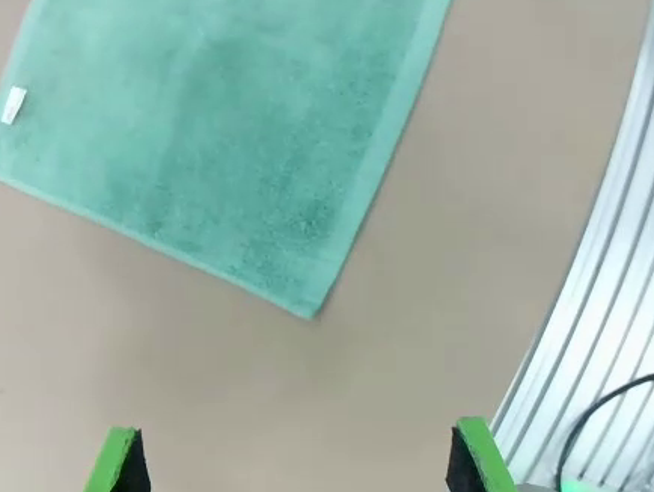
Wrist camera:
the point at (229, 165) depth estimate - 394 mm.
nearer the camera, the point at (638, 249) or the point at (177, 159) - The point at (177, 159).
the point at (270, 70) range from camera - 385 mm.
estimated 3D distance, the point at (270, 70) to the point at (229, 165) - 76 mm.
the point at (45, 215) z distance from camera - 416 mm.
